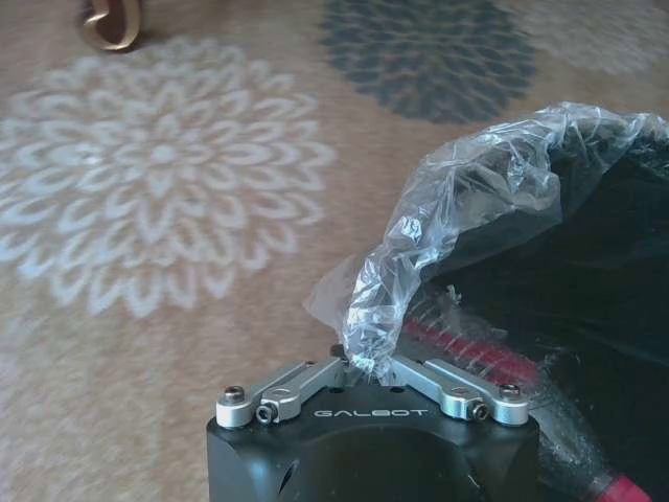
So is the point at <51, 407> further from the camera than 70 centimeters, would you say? No.
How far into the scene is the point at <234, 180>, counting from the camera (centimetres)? 53.5 centimeters.
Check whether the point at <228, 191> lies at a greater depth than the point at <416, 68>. No.
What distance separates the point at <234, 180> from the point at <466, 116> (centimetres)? 36.3 centimeters.
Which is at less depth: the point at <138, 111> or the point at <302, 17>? The point at <138, 111>.
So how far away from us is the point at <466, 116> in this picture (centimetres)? 62.7 centimeters.
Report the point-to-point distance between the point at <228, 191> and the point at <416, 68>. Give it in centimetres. 36.9 centimeters.
